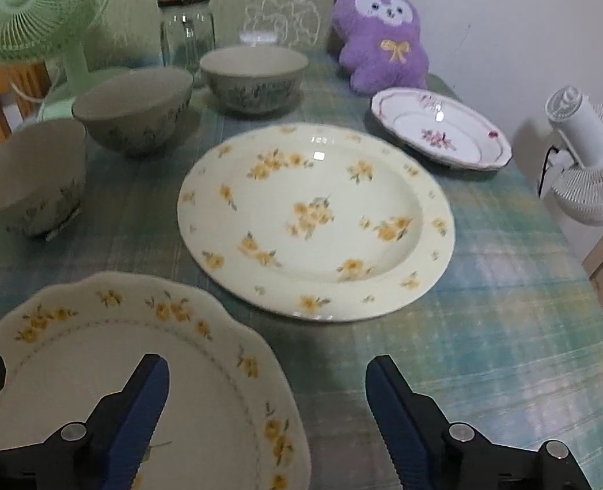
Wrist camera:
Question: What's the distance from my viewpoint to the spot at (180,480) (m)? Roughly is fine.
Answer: roughly 0.14 m

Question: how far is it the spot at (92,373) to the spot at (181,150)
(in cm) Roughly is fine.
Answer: roughly 24 cm

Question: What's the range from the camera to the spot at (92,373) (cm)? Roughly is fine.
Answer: roughly 17 cm

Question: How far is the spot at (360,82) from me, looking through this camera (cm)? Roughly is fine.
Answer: roughly 45 cm

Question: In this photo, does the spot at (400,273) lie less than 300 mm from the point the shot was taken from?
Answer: yes

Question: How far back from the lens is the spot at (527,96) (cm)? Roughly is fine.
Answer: roughly 62 cm

